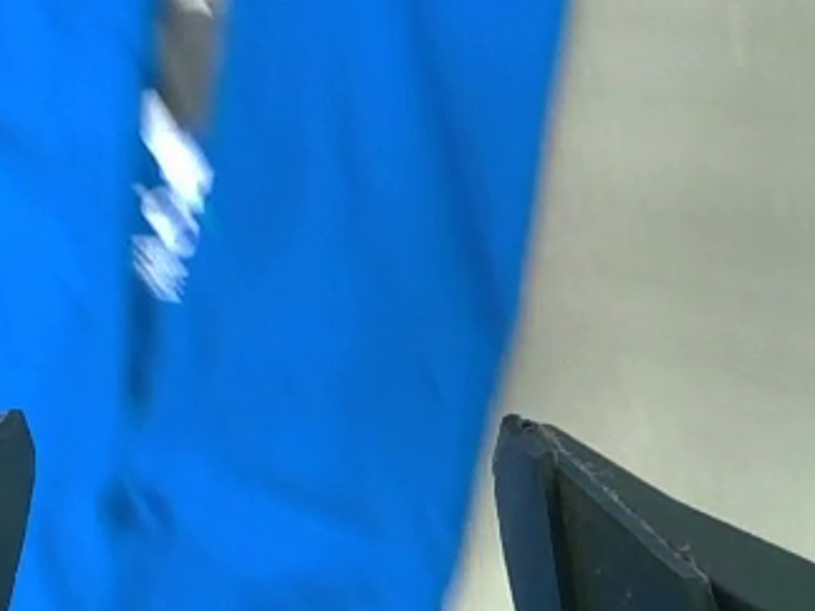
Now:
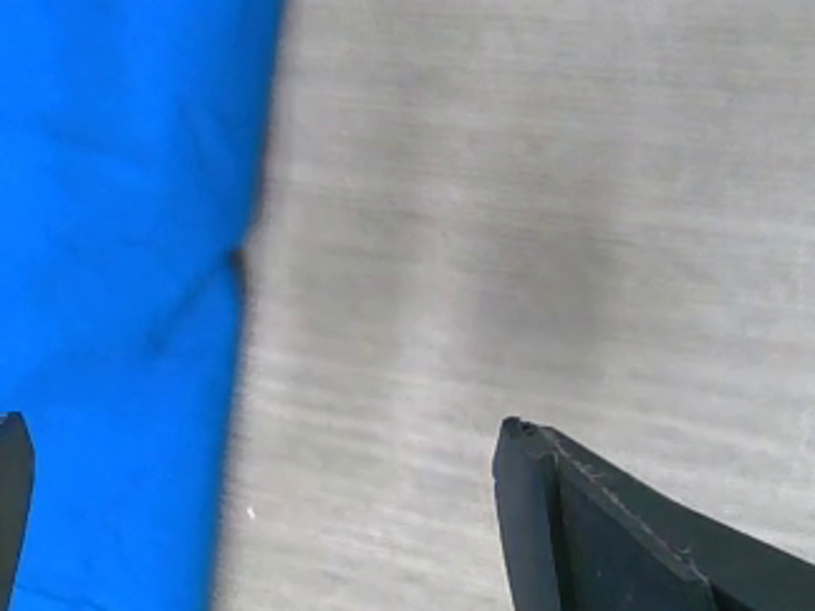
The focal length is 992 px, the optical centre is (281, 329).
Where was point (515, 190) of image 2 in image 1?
hidden
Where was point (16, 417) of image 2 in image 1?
on the gripper
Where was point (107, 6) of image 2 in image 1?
[310, 409]
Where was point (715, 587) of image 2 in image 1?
on the gripper
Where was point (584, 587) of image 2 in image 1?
on the gripper
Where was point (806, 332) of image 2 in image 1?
out of view
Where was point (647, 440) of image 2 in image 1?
out of view
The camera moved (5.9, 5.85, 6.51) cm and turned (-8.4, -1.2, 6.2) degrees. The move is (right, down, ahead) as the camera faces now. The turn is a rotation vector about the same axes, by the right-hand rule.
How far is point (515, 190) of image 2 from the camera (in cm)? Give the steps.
Match in image 1: hidden, so can't triangulate
Depth ≈ 22.9 cm
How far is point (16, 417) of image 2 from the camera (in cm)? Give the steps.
Match in image 1: it moves with the camera, so can't triangulate
Depth ≈ 14.6 cm
